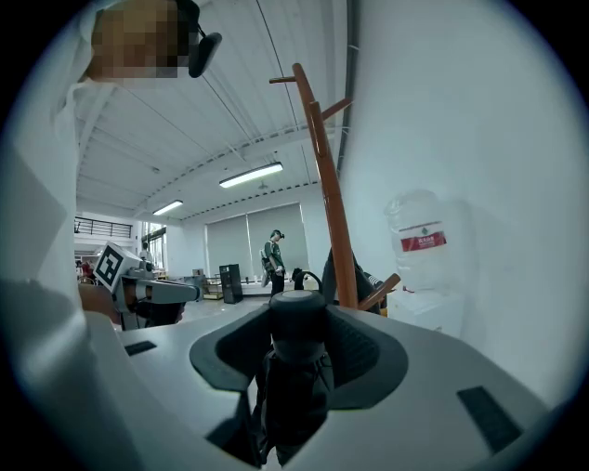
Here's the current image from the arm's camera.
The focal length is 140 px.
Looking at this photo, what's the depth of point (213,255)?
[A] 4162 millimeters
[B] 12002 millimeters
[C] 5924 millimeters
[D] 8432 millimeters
[A] 4162 millimeters

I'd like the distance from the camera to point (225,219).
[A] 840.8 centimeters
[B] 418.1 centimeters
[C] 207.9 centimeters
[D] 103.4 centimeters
[B] 418.1 centimeters

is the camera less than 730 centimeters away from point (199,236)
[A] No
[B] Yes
[B] Yes

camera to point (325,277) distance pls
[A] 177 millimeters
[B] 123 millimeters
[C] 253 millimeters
[C] 253 millimeters

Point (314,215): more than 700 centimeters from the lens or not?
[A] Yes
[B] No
[B] No

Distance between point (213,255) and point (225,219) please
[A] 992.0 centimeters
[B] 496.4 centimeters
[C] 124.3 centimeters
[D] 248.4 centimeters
[C] 124.3 centimeters

